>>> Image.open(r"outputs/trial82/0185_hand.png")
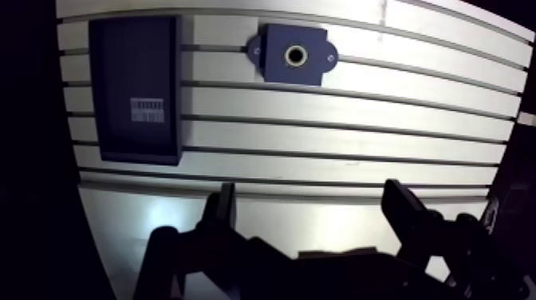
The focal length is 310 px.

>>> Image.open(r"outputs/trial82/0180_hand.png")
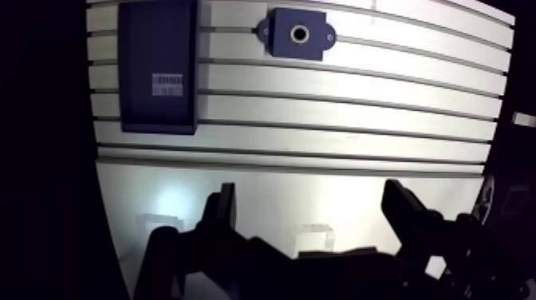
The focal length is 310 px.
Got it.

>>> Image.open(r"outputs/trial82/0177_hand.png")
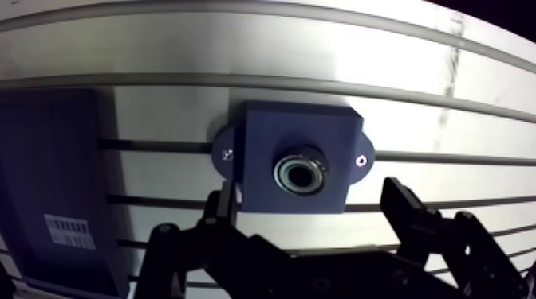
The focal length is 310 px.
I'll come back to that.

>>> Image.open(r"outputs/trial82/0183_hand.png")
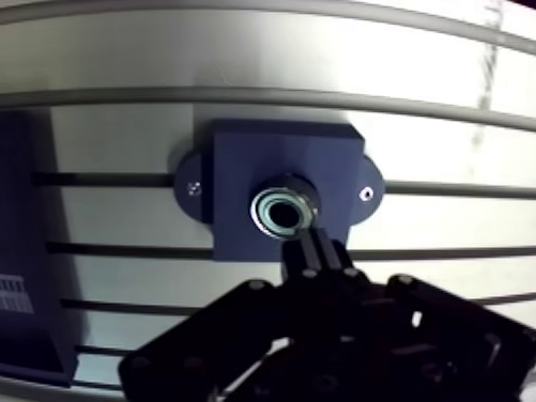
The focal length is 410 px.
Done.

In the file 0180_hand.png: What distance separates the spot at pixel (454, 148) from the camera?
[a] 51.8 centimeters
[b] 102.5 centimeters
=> a
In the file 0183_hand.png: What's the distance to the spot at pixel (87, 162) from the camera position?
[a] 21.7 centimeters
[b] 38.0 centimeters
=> a
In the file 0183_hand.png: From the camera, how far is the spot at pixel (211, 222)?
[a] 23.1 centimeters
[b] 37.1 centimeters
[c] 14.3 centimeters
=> a
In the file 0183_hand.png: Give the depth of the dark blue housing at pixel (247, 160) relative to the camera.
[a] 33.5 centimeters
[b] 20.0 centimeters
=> b
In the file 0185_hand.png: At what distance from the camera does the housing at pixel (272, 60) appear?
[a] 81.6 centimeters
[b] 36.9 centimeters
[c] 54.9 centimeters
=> b
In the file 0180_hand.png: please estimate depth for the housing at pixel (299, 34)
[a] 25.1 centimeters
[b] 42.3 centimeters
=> b
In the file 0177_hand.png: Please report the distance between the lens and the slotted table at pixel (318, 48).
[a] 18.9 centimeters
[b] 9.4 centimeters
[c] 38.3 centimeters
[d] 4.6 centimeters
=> a
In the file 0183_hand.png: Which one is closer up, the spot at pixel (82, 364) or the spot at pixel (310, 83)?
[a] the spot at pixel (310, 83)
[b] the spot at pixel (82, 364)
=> a
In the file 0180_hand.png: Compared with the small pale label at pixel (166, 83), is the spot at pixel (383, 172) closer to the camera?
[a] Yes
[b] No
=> b
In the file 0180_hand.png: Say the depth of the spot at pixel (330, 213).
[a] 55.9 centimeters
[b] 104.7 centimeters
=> a
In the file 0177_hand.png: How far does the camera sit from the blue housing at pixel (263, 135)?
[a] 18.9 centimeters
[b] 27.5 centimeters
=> a
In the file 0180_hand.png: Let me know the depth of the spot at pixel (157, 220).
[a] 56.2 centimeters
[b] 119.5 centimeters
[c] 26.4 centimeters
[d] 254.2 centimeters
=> a
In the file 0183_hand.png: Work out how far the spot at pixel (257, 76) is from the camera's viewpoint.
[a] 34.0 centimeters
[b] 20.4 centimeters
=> b
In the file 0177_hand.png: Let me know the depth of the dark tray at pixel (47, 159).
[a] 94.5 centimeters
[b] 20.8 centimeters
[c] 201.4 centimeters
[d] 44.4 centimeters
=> b
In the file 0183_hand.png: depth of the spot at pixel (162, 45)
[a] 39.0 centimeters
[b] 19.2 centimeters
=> b
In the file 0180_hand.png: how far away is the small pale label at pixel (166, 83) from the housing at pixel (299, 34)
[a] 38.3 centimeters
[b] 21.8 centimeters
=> b
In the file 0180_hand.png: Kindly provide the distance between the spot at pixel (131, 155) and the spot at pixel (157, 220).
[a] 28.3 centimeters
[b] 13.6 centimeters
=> b
